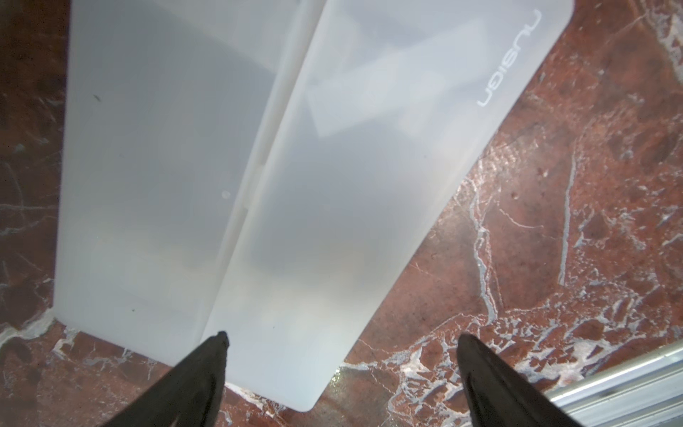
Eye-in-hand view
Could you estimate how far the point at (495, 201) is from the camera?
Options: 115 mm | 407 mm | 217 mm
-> 115 mm
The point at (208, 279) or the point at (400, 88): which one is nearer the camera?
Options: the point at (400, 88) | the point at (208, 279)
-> the point at (400, 88)
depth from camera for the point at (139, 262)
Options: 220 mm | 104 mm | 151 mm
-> 104 mm
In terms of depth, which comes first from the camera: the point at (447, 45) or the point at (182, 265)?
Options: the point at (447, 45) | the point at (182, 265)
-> the point at (447, 45)
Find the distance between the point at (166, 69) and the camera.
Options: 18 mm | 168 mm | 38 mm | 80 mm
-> 80 mm
